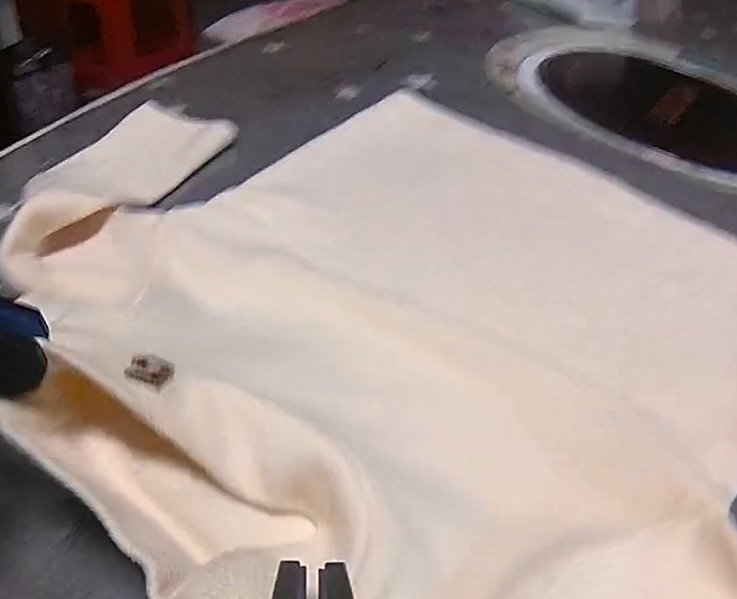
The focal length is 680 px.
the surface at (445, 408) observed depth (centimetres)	24.8
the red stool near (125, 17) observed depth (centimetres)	175.5
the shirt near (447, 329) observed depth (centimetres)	28.0
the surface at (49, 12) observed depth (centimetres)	178.5
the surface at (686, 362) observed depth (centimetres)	27.1
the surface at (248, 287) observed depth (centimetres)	29.4
